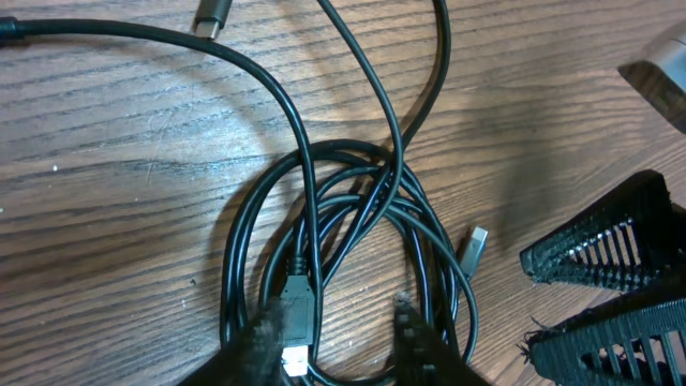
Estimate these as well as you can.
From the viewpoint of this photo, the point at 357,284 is 169 mm away.
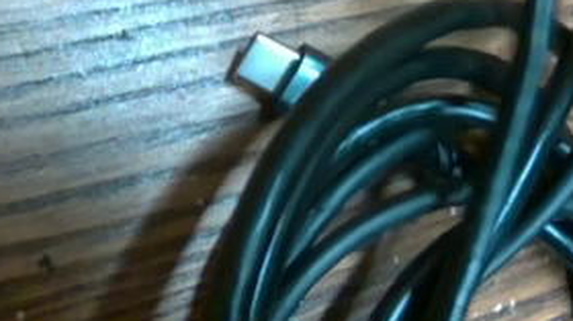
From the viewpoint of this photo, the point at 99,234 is 96 mm away.
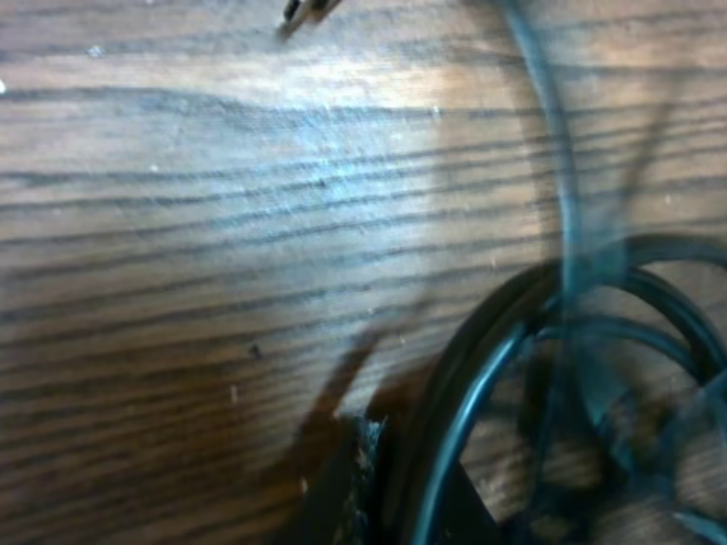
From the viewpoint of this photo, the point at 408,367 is 103 mm away.
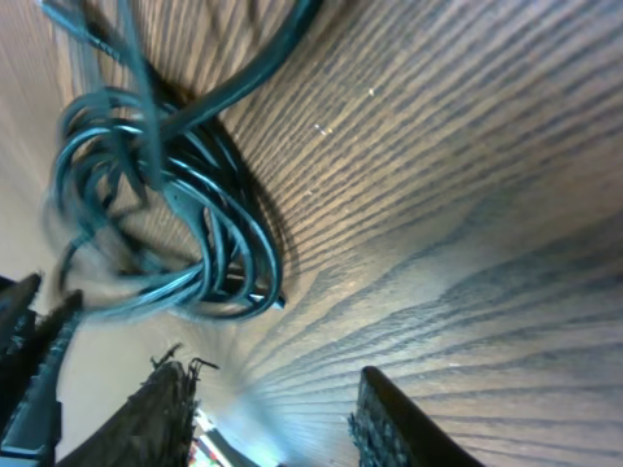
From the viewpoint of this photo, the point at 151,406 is 69 mm away.
